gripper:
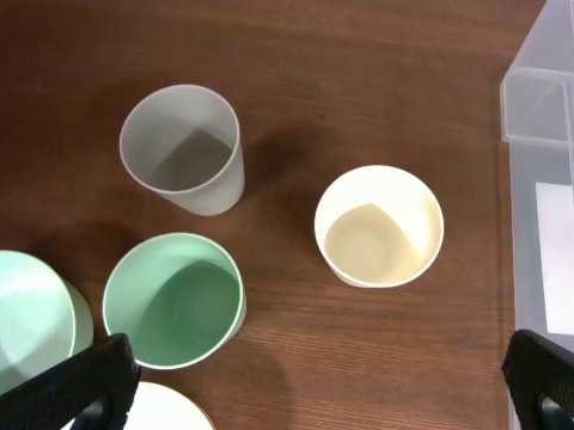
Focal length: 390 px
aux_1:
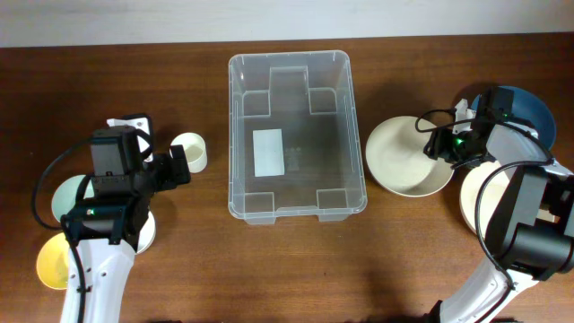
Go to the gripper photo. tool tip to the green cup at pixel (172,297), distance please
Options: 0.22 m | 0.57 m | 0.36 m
0.22 m
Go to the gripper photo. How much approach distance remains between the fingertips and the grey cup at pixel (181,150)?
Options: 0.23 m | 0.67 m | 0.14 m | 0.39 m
0.23 m
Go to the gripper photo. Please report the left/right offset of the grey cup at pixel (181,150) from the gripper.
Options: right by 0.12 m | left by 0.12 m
left by 0.12 m
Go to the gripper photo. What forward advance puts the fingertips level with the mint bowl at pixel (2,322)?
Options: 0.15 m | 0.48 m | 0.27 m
0.15 m
